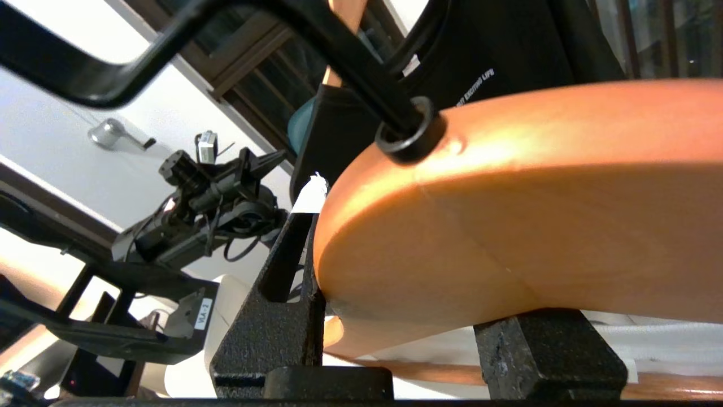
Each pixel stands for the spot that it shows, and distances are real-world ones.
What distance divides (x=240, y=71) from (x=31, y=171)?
2.665ft

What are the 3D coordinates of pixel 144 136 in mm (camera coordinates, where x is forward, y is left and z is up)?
(1495, 895, 279)

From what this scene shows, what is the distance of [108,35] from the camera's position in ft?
4.406

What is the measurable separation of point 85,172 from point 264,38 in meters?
0.853

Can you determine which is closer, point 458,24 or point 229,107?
point 458,24

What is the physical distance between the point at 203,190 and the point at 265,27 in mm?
1101

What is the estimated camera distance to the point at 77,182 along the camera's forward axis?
1235 millimetres

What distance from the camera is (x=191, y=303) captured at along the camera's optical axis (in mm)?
427

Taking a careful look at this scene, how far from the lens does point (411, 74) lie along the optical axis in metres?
0.435

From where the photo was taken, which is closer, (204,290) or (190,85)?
(204,290)

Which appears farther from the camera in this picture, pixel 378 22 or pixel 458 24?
pixel 378 22

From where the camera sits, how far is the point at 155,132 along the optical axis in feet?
5.023

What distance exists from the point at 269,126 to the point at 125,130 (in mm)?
587

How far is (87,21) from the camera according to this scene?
1312 millimetres

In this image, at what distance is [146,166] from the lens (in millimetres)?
1455

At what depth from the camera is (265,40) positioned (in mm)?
1529

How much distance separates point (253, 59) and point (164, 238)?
1086 mm

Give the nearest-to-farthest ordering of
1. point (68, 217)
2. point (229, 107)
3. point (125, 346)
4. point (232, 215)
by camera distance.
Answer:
point (125, 346), point (232, 215), point (68, 217), point (229, 107)

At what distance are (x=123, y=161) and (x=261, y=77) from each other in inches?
25.79

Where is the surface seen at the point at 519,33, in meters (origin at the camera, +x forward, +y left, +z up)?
(0.454, -0.199, 0.214)

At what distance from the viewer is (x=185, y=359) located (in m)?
0.389

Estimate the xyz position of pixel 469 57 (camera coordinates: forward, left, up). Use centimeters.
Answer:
(44.7, -13.2, 18.0)

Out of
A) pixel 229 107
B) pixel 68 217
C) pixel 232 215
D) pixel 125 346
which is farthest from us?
pixel 229 107
